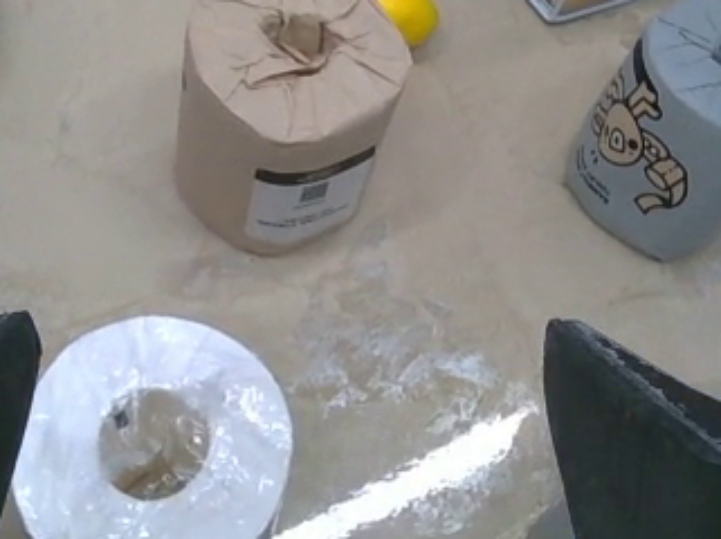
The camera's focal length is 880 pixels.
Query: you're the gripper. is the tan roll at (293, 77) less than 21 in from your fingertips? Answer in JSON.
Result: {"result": true}
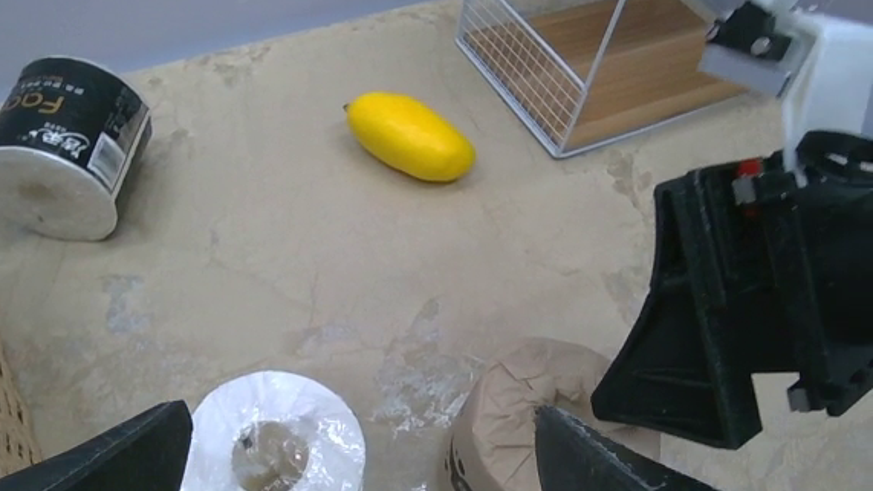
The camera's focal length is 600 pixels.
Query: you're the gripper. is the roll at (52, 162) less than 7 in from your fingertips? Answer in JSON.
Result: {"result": false}
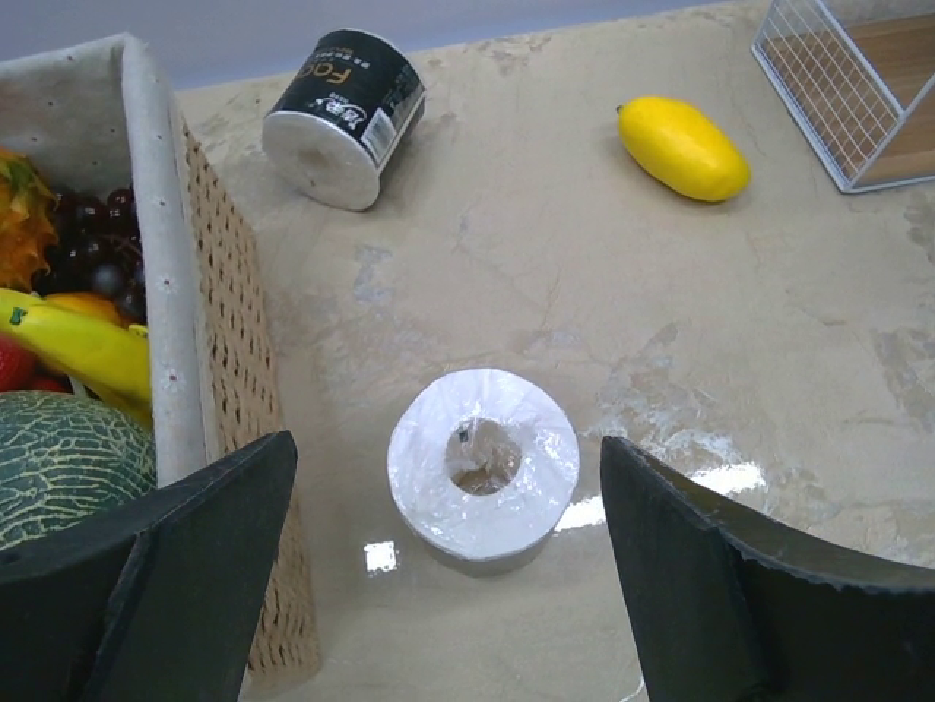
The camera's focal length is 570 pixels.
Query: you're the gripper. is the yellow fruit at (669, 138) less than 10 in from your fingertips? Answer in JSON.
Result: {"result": false}
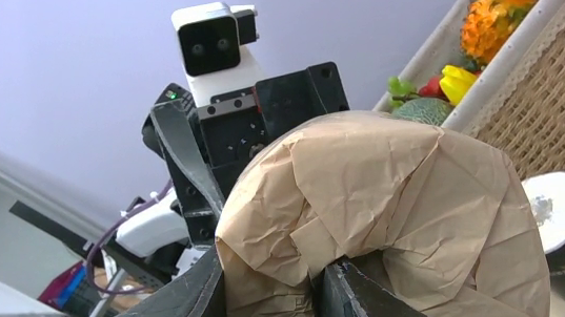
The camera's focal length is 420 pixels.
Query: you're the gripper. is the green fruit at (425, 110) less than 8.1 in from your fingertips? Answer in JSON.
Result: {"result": false}
